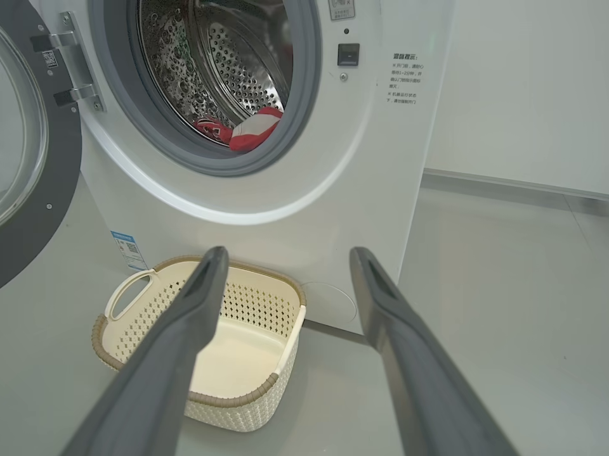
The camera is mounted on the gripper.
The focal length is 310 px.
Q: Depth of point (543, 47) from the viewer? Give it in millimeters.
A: approx. 768 millimeters
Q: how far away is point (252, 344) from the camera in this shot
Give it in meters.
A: approx. 0.56 meters
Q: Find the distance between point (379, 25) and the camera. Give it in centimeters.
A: approx. 32 centimeters
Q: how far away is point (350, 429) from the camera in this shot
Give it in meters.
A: approx. 0.45 meters
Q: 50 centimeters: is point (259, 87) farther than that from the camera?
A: yep
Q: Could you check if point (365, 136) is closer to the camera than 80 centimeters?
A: yep
